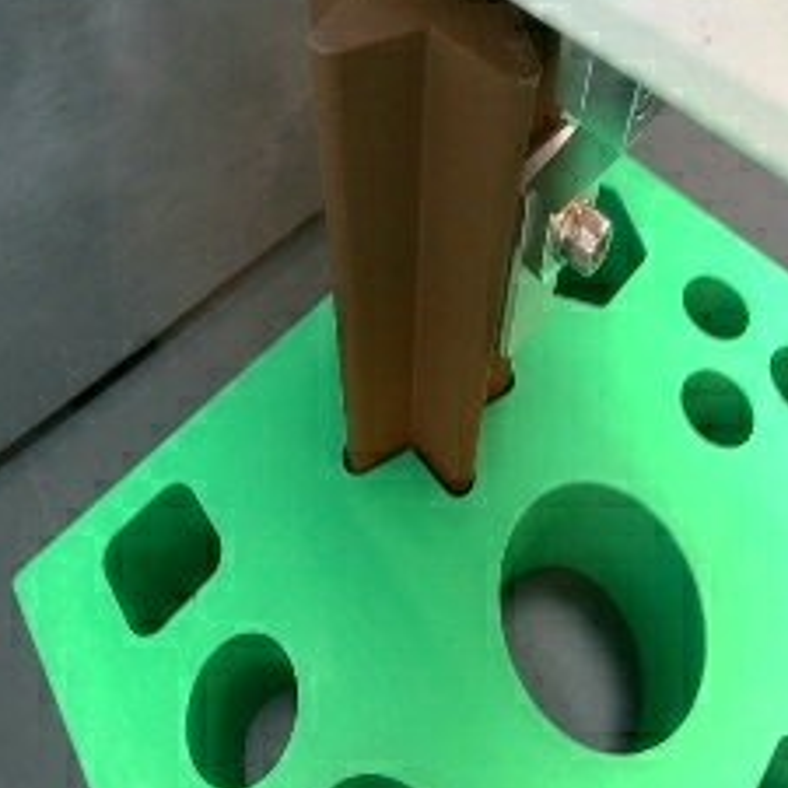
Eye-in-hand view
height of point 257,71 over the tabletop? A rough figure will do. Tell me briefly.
It's 48 mm up.

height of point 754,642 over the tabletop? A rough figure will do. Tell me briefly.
Its height is 47 mm.

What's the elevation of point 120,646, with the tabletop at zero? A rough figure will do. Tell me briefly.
It's 47 mm up.

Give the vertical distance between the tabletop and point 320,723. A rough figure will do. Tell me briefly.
It's 47 mm up.

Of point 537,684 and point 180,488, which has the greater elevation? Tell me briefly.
It's point 180,488.

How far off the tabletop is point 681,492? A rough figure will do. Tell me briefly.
It's 48 mm up.

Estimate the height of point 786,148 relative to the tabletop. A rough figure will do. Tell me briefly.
It's 149 mm up.

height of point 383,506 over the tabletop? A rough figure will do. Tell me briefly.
Its height is 48 mm.

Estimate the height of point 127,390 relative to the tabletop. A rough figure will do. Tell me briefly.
It's 0 mm up.

